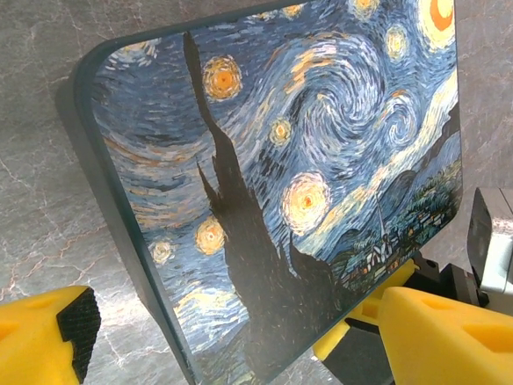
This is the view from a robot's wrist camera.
The gap from the gripper tips to the padlock at pixel [499, 240] is around 12.8 cm.
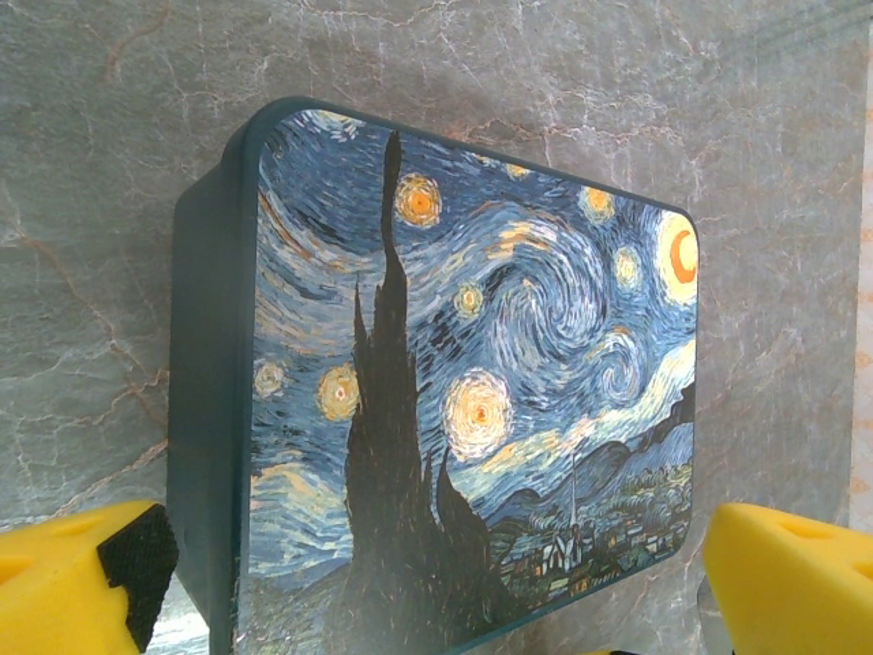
The gap from the gripper tips to the tin box at pixel [464, 397] is around 4.5 cm.
